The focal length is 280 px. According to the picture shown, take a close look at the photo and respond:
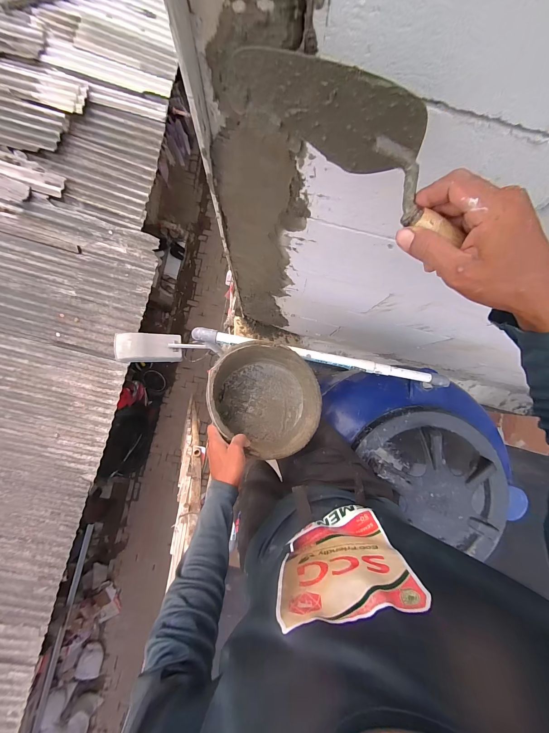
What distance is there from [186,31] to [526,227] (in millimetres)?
347

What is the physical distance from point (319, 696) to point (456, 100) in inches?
18.97

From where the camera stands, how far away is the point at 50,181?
207.9cm

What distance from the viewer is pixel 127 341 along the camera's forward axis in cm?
132.7

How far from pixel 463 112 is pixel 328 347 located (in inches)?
45.79

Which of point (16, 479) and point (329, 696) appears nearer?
point (329, 696)

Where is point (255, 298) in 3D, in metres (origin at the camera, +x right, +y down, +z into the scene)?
(-0.065, -0.231, 0.950)

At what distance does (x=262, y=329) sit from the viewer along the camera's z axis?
4.251 ft

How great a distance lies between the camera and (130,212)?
220.5 centimetres

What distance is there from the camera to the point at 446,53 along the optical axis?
222 millimetres

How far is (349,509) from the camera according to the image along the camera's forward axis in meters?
0.43

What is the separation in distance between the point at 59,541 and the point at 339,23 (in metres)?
2.74

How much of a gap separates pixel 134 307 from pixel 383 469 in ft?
7.11

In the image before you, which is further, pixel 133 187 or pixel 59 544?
pixel 133 187

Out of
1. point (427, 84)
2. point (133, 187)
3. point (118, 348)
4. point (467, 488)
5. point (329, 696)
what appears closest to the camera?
point (329, 696)

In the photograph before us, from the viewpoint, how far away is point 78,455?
205.3cm

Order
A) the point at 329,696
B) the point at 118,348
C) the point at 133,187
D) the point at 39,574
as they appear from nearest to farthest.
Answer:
the point at 329,696, the point at 118,348, the point at 39,574, the point at 133,187

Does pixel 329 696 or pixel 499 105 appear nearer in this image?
pixel 329 696

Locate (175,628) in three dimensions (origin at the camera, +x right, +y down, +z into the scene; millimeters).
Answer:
(-127, 334, 356)

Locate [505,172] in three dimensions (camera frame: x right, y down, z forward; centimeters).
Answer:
(25.1, -21.1, 30.4)

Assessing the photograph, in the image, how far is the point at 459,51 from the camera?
0.22 metres

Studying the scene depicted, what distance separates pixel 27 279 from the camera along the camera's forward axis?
206.6 centimetres

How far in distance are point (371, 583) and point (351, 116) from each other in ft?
1.31
